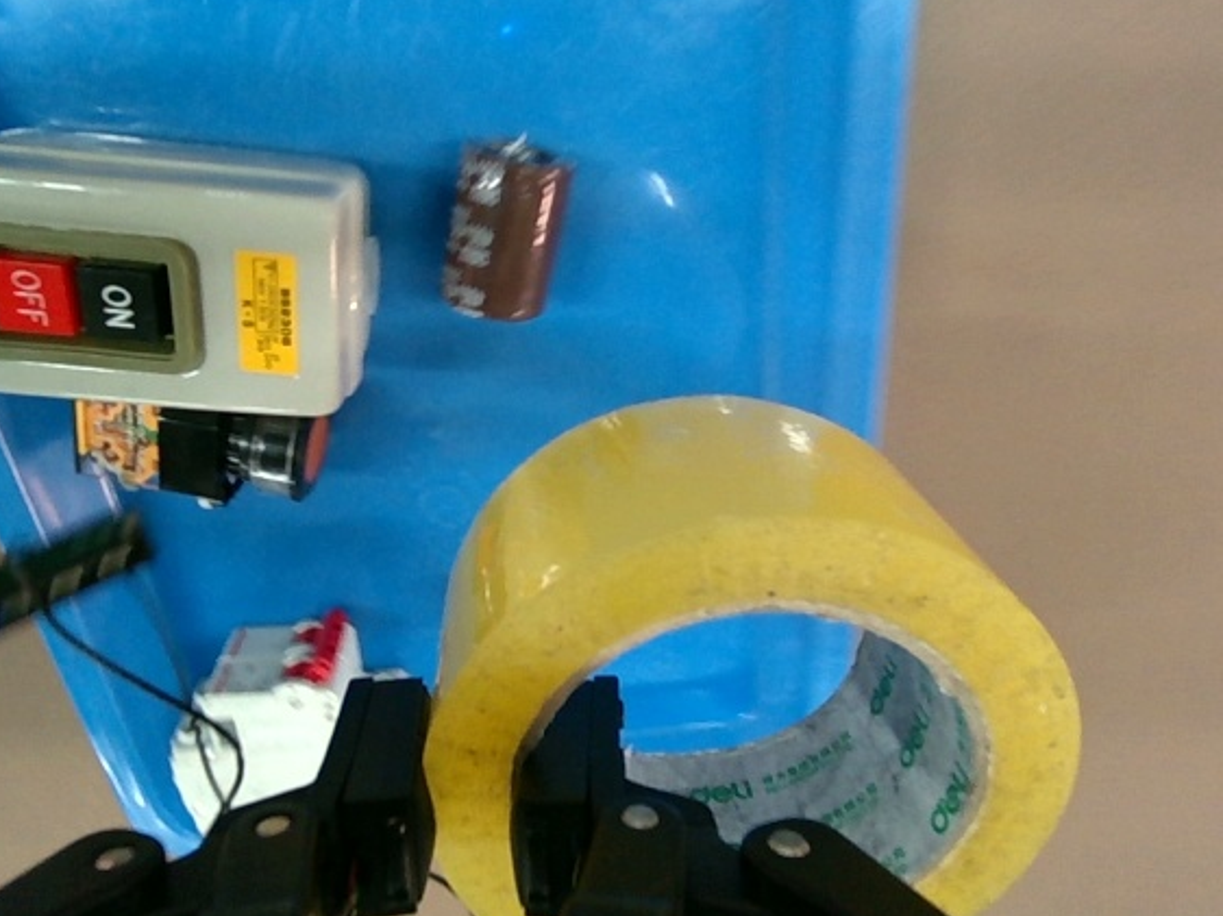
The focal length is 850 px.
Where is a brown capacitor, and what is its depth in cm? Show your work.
Position in the image: (501, 231)
Opposite edges: (488, 319), (523, 137)
Span in pixels = sqrt((523 - 488)^2 + (319 - 137)^2) = 185 px
True span ≈ 4.8 cm
Distance = focal length * true span / span in pixels = 850 * 4.8 / 185 = 22.1 cm
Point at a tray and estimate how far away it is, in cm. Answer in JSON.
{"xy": [268, 31], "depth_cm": 21.7}
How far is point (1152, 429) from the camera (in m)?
0.277
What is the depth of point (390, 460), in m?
0.275
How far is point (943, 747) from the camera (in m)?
0.132
